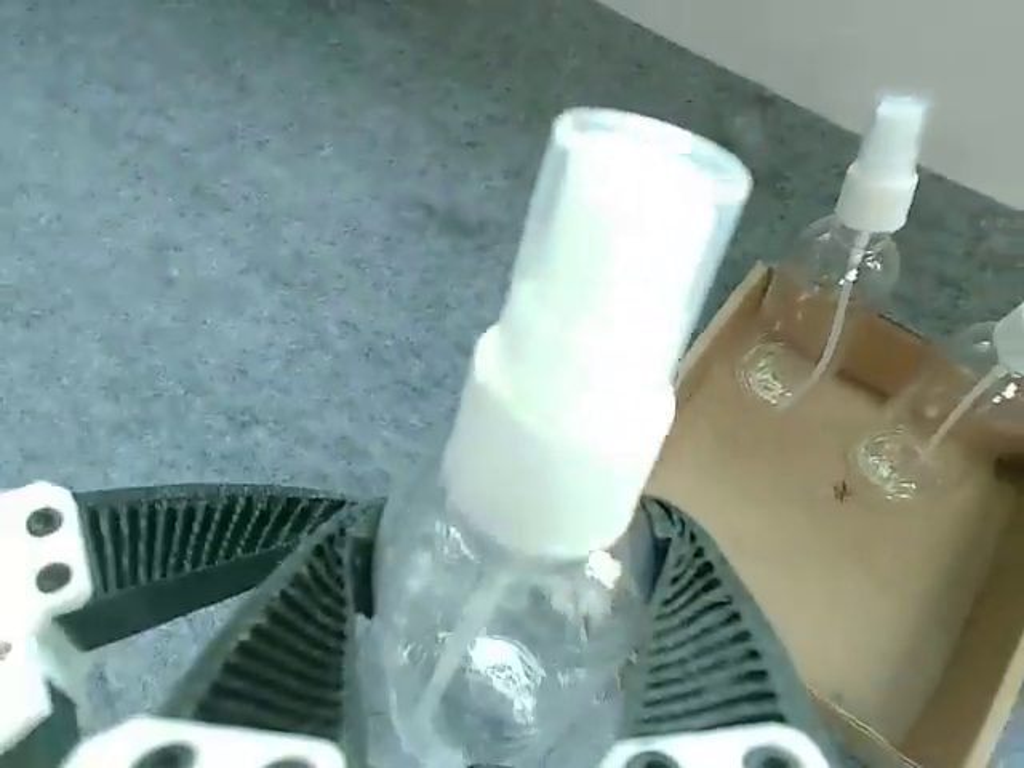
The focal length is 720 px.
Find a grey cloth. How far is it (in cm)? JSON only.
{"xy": [264, 196], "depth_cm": 39.4}
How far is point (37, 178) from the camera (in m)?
0.399
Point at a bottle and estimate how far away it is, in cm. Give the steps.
Pixel: (840, 271)
Endpoints: (807, 228), (895, 283)
Size in the image = √((895 - 807)² + (283 - 228)²) = 104 px
Physical size ≈ 3.7 cm
Depth = focal length × physical size / size in the image = 720 × 3.7 / 104 = 25.6 cm
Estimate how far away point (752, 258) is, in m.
0.375
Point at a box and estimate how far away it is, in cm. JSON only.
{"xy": [893, 600], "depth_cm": 28.9}
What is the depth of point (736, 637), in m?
0.091
